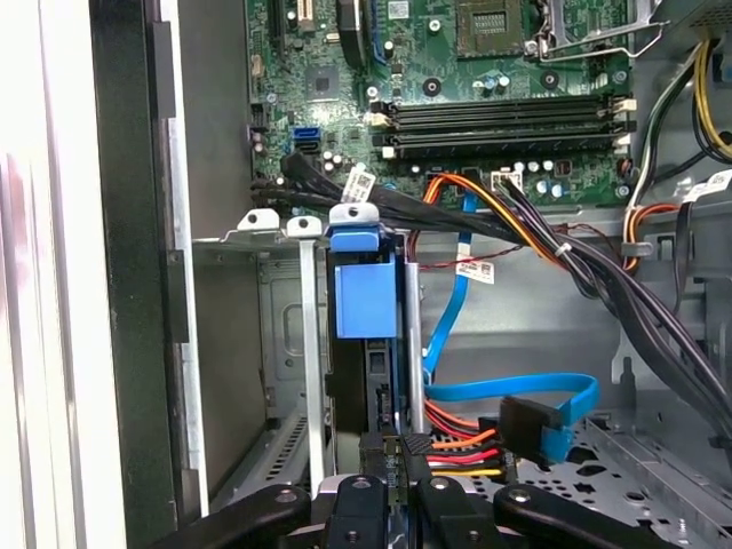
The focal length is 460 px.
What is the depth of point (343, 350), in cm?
16.7
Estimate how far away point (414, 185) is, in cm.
29.7
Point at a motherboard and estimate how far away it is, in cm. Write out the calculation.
Location: (410, 90)
Edge pixels: (252, 102), (634, 102)
Apparent span = 634 − 252 = 382 px
Real span ≈ 23.9 cm
Distance from the camera = focal length × real span ÷ apparent span = 460 × 23.9 ÷ 382 = 28.8 cm
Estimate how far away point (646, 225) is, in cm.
26.5
